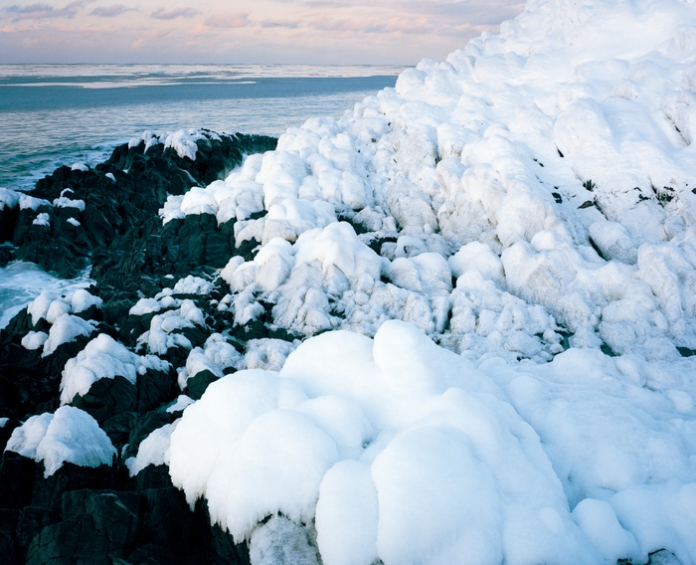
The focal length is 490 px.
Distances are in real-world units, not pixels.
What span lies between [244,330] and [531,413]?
820 cm

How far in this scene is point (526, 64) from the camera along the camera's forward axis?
920 inches

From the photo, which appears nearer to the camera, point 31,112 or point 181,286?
point 181,286

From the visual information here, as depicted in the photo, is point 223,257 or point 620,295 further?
point 223,257

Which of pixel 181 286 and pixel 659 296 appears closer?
pixel 659 296

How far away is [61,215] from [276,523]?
21454 mm

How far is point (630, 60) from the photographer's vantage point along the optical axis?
822 inches

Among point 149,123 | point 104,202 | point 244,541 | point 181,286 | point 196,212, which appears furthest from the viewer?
point 149,123

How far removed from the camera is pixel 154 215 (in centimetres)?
2300

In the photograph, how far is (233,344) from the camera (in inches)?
507

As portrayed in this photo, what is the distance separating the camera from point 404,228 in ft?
57.7

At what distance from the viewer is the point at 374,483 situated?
5.47m

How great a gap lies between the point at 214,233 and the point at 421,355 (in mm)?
12657

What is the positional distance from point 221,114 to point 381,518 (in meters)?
67.4

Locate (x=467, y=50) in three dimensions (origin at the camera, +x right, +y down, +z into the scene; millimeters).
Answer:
(6708, -12999, 27641)

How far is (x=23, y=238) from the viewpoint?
21562 mm

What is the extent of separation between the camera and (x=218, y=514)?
19.4ft

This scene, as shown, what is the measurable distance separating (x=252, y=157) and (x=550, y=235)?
13.9m

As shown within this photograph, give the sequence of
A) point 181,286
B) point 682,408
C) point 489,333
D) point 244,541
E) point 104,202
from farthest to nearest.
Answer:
point 104,202 > point 181,286 > point 489,333 > point 682,408 > point 244,541

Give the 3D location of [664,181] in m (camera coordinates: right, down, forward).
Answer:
(10.13, -3.23, 15.79)

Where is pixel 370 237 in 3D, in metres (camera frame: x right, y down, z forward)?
(0.76, -1.54, 16.83)

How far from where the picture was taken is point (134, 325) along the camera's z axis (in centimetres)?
1362

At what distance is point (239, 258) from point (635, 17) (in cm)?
2050
